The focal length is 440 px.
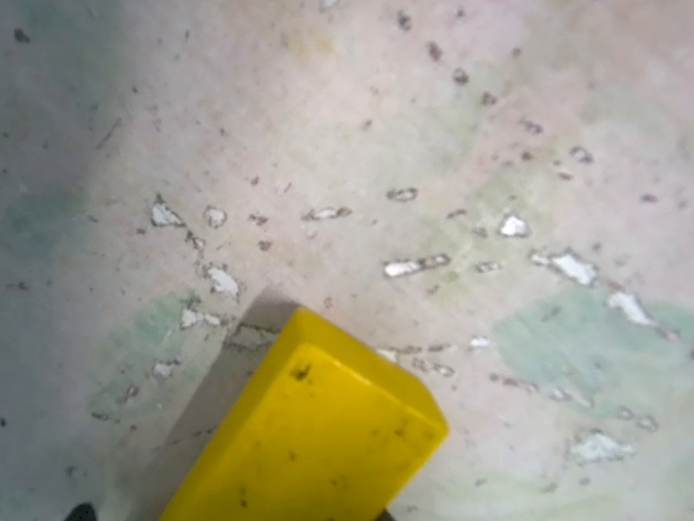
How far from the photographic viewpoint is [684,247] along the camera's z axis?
0.299ft

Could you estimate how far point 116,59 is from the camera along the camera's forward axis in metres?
0.07

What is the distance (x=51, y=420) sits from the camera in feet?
0.27

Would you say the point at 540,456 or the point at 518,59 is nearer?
the point at 518,59

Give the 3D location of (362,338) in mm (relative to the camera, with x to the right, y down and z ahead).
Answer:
(2, 14, 87)

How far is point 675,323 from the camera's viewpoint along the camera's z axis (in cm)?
9.5

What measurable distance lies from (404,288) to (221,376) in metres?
0.04

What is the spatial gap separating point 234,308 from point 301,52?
0.04 meters

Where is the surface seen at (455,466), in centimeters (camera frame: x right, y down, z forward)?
(2.0, 3.9, 9.8)

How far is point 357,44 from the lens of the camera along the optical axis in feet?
0.24

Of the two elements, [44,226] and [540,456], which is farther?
[540,456]

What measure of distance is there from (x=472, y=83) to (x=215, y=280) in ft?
0.17

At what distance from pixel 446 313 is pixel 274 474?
0.04 meters

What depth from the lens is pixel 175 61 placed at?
0.07 m

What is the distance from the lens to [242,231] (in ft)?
0.26

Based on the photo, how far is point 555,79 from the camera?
0.08 metres

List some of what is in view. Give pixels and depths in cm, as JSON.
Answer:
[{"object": "yellow block", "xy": [293, 450], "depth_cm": 7.6}]
